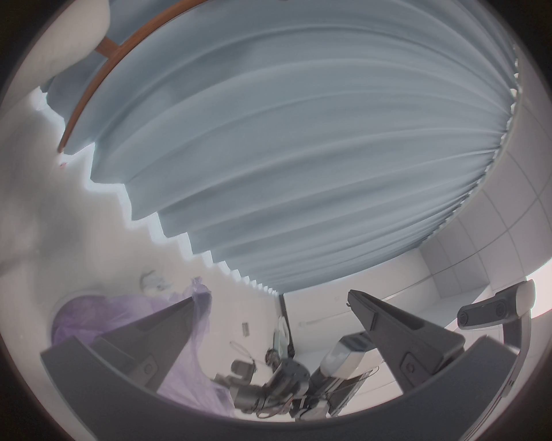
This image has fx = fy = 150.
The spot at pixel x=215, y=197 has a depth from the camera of 0.532 m.
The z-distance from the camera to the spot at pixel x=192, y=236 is 0.728 m.
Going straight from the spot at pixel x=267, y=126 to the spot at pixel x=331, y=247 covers 0.936 m.
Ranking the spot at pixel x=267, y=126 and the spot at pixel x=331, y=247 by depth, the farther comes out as the spot at pixel x=331, y=247.
